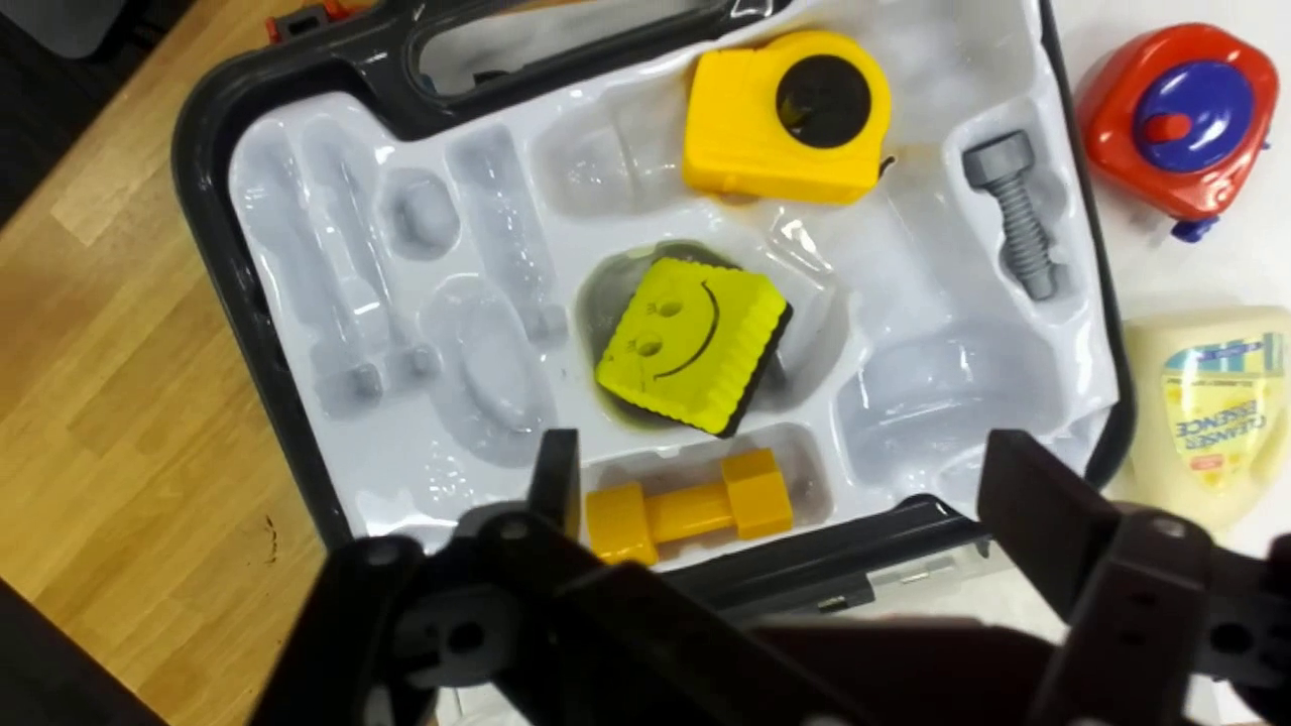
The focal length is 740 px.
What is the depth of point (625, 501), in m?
0.247
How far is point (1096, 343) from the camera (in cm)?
23.5
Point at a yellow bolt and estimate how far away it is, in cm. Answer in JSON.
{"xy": [691, 512], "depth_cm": 24.7}
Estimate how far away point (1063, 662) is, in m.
0.078
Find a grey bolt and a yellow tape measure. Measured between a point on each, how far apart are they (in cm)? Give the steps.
Grey bolt: at (1018, 215), depth ≈ 23.1 cm
Yellow tape measure: at (791, 116), depth ≈ 22.5 cm
Offset in the image plane ≈ 7.7 cm
Depth offset = 23.1 − 22.5 = 0.6 cm
Distance = √(offset in the image plane² + depth offset²) = √(7.7² + 0.6²) = 7.7 cm
